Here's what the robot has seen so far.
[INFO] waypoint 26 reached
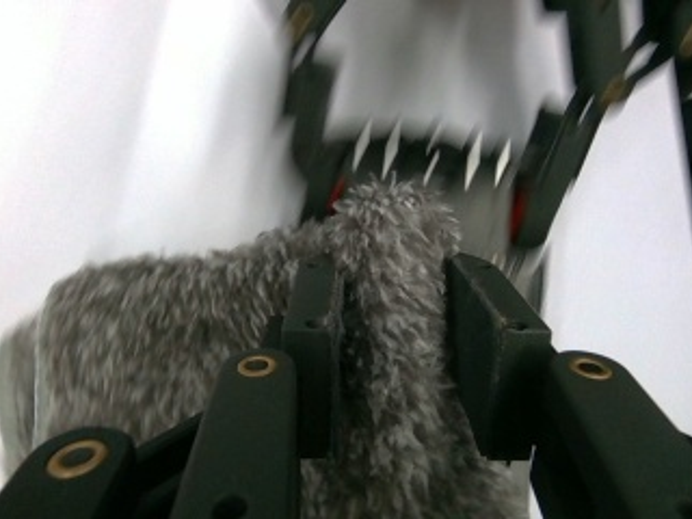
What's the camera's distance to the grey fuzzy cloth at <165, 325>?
10.2 cm.

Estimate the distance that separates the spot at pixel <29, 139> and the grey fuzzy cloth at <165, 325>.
11.5 cm.

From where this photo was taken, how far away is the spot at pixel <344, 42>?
18.1 cm.

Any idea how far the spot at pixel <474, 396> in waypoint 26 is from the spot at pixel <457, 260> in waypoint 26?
2.7 cm.

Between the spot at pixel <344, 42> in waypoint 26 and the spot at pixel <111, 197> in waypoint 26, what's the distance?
10.4 cm.

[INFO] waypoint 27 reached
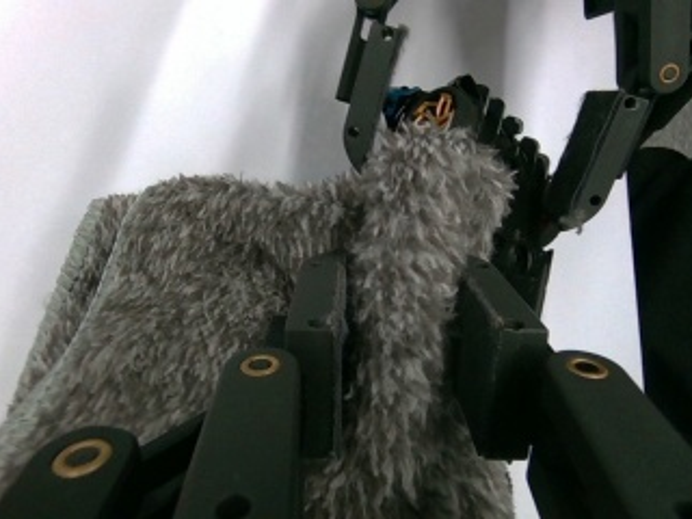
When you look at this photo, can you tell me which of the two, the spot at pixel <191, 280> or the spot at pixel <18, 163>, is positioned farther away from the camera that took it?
The spot at pixel <18, 163>.

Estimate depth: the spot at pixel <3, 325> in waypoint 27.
14.7 cm.

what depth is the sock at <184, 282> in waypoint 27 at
10.3 cm.

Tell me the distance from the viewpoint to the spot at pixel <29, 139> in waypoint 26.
16.8 cm.

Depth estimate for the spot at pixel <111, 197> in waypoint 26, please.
16.3 cm.

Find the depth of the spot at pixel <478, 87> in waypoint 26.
17.7 cm.

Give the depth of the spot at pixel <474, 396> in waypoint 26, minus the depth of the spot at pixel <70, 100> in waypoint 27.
-9.6 cm.

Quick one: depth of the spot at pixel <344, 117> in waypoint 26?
17.3 cm.

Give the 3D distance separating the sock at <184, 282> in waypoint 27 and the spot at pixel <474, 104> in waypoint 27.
9.4 cm.

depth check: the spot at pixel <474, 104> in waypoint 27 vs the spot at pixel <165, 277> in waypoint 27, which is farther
The spot at pixel <474, 104> in waypoint 27.

